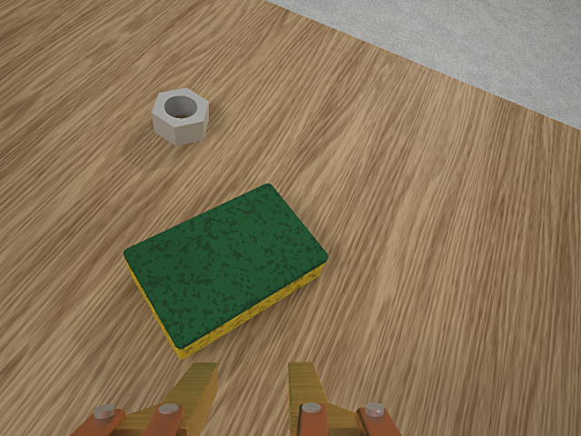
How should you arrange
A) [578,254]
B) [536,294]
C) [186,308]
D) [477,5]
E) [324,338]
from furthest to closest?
[477,5] → [578,254] → [536,294] → [324,338] → [186,308]

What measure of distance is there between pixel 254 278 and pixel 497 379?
16.6 cm

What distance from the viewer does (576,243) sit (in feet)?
1.118

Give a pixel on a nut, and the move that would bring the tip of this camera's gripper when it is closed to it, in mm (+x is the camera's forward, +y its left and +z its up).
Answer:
(181, 106), offset (197, 75, 143)

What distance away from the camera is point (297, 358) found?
0.256 meters

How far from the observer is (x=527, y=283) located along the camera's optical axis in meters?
0.312

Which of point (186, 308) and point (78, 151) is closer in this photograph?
point (186, 308)

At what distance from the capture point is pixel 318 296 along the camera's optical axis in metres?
0.280

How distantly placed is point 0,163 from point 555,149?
0.461m

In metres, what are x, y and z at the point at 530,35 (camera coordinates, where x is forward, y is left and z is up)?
(1.823, -1.022, 0.775)

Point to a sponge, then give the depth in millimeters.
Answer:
(223, 267), 252 millimeters

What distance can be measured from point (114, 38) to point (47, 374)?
29.4 centimetres

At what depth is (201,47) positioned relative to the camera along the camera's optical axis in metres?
0.400

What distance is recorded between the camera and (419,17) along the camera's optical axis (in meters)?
1.762

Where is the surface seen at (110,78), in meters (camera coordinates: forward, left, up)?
(0.360, 0.151, 0.117)

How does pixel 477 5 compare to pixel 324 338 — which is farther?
pixel 477 5

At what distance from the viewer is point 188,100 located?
0.336m

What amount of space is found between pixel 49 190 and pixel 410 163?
276mm

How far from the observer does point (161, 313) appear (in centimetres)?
23.1
